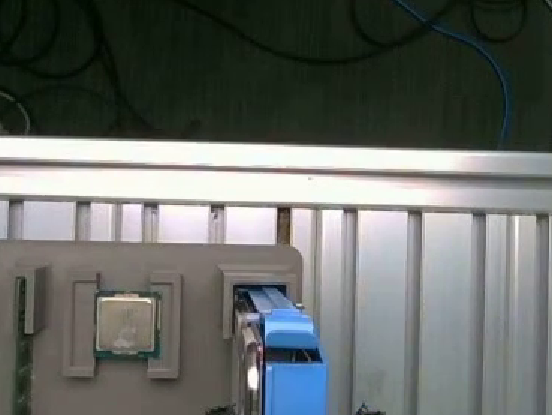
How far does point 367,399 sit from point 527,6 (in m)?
1.141

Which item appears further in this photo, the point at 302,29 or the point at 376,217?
the point at 302,29

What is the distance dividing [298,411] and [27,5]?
47.00 inches

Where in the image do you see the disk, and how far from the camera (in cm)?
[292,385], 19.5 cm

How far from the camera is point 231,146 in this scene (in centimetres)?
35.6

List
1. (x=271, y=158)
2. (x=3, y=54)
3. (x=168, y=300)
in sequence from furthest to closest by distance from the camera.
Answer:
1. (x=3, y=54)
2. (x=271, y=158)
3. (x=168, y=300)

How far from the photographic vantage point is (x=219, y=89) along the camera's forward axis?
46.81 inches

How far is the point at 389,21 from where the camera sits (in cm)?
122.7

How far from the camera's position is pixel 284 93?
1202mm

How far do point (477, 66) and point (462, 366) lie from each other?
1.004 m

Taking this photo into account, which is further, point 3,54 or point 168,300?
point 3,54

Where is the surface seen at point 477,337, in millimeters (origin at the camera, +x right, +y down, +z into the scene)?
(122, 79, 368)

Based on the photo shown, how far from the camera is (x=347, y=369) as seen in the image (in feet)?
1.182

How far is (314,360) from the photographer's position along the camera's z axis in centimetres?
20.2

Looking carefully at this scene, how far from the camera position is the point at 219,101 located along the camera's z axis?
3.899ft

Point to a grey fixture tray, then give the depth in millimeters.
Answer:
(193,292), 343 millimeters

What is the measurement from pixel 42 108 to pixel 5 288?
919mm

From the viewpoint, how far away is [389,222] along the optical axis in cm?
36.5

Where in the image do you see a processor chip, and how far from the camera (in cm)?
(127, 324), 32.7 cm

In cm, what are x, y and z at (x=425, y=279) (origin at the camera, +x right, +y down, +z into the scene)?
(9.0, 4.4, 36.6)
